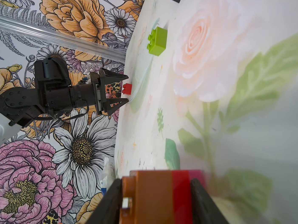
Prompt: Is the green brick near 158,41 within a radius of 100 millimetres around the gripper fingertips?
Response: No.

